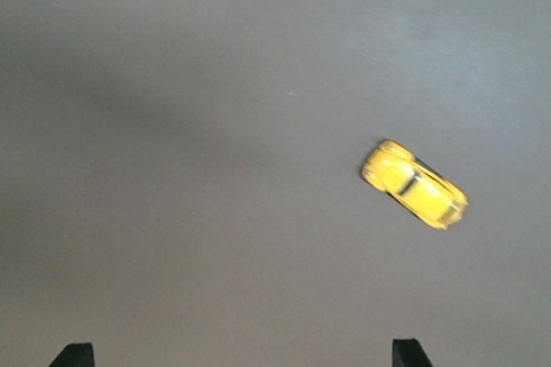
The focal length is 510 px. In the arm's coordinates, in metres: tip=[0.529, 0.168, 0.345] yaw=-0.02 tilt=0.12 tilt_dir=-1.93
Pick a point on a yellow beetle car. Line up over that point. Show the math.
Yellow beetle car: pixel (415, 186)
Where the gripper would land: (278, 142)
Error right in the picture ≈ 0.131 m
Error up in the picture ≈ -0.036 m
Picture right, in the arm's axes = (cos(yaw), sin(yaw)) = (cos(-0.02), sin(-0.02)) = (1.000, -0.020)
Picture up, in the arm's axes = (-sin(yaw), cos(yaw)) = (0.020, 1.000)
Move = error right × picture right + error up × picture up = 0.131 × (1.000, -0.020) + (-0.036) × (0.020, 1.000) = (0.130, -0.039) m
New position = tip + move = (0.529, 0.168) + (0.130, -0.039) = (0.659, 0.129) m
Distance to move = √(0.130² + (-0.039)²) = 0.136 m
Lined up to begin with (within 0.02 m)? 0.136 ≥ 0.02, so no
